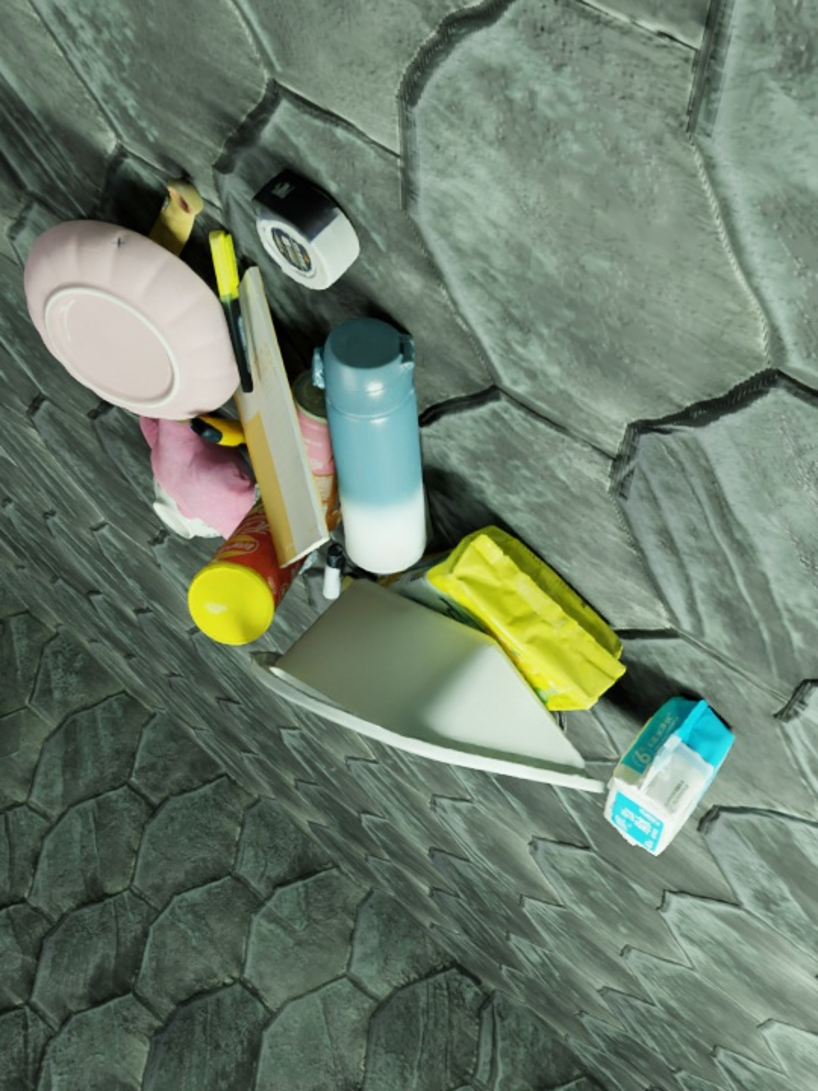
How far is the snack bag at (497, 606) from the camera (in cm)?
113.4
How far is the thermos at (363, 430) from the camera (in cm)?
99.7
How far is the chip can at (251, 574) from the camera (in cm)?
119.5
